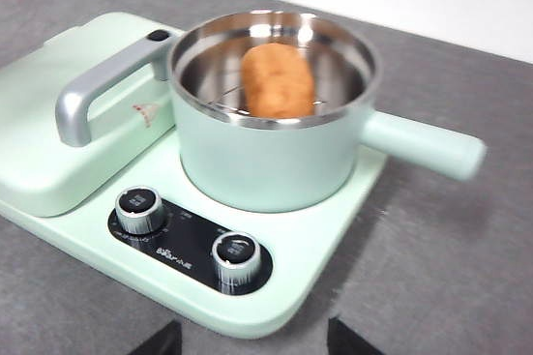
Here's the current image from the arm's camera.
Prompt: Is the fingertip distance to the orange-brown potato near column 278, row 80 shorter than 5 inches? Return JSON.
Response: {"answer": false}

